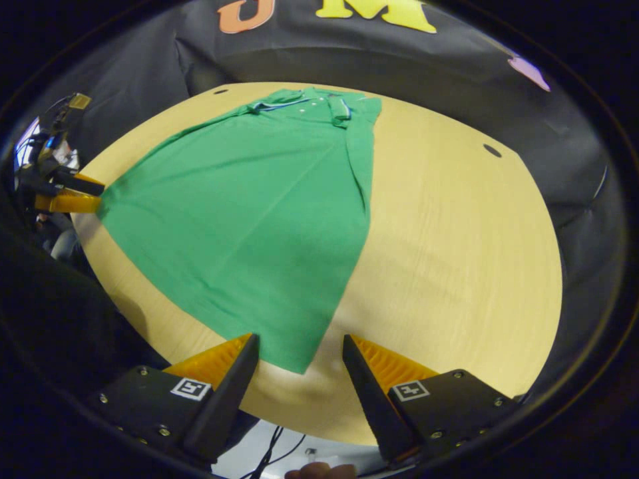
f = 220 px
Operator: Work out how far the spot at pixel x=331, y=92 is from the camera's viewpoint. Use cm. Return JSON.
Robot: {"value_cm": 44.0}
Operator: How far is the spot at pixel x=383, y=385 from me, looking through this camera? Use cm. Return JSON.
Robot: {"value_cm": 7.4}
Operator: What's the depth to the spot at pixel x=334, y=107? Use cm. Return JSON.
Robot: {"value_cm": 35.5}
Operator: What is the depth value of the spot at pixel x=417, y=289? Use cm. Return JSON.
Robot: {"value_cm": 16.2}
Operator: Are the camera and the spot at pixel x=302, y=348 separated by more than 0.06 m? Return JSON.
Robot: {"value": true}
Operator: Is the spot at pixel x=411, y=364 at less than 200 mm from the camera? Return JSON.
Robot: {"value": true}
